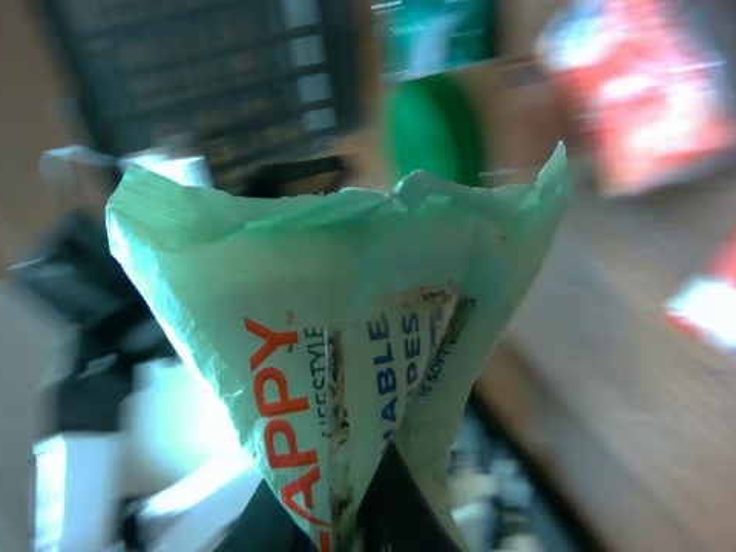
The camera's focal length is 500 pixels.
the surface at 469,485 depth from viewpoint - 0.45 m
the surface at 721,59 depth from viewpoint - 0.15 m
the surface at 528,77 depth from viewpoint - 0.21 m
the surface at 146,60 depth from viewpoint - 0.43 m
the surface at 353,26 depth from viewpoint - 0.49 m
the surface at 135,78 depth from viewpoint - 0.43 m
